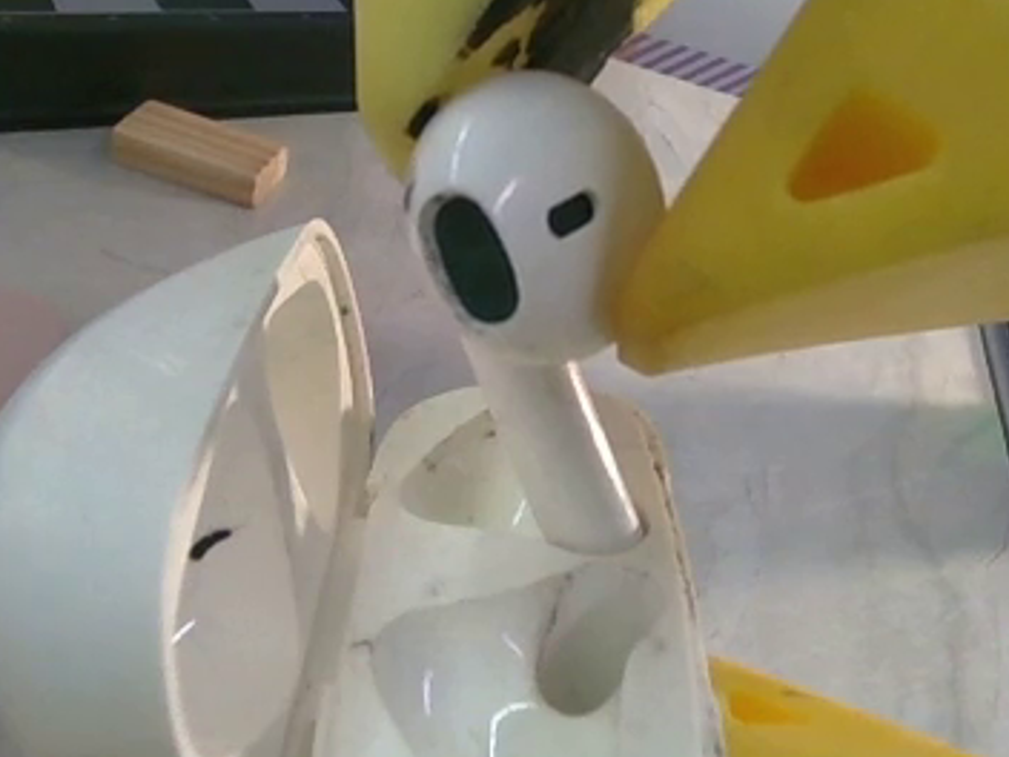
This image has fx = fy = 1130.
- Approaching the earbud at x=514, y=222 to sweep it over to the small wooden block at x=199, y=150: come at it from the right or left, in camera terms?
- Right.
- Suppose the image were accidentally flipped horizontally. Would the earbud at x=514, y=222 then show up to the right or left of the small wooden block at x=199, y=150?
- Left.
